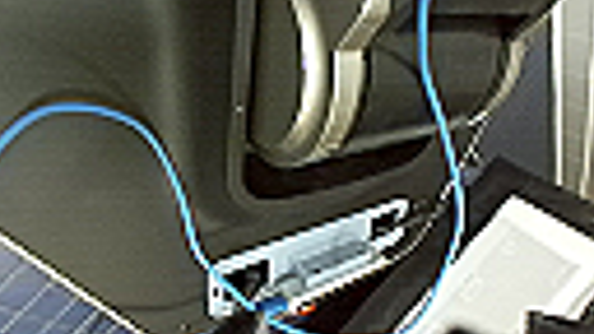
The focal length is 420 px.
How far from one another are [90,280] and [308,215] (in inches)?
6.67

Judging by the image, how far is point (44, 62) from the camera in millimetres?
211

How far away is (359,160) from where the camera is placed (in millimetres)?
365

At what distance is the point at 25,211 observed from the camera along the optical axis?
22.8cm

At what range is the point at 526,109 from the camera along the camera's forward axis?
4.256 ft

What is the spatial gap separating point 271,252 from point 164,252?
0.296 feet

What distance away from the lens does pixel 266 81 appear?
23.1 centimetres

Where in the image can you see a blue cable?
(76, 109)

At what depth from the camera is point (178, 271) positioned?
0.989 ft

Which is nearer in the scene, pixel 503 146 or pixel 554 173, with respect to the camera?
pixel 503 146

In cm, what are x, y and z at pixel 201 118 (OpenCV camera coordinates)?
(-5.7, -3.0, 25.6)

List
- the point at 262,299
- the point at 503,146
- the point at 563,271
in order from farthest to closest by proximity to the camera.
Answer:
the point at 503,146, the point at 563,271, the point at 262,299

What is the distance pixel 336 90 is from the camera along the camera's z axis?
0.660 feet

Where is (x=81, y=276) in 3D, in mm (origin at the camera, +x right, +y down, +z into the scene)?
(-131, 66, 259)

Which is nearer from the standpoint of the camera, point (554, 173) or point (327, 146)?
point (327, 146)

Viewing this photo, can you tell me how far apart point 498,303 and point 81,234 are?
820 mm

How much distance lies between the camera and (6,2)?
0.640 ft

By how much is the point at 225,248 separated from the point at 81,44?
0.554 feet
